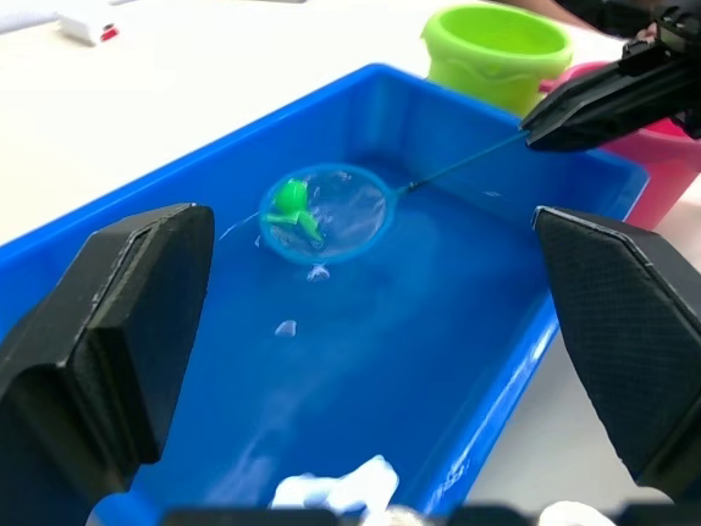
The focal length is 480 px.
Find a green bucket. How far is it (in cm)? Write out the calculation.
Pixel: (493, 53)
Endpoints: (427, 25), (556, 76)
Span in pixels = √((556 - 427)² + (76 - 25)²) = 139 px
Actual span ≈ 10.0 cm
Depth = focal length · actual span / span in pixels = 480 · 10.0 / 139 = 34.5 cm
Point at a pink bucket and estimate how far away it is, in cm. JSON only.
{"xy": [671, 177], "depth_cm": 27.3}
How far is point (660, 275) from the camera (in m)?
0.065
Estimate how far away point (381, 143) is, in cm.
36.2
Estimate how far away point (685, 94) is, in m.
0.209
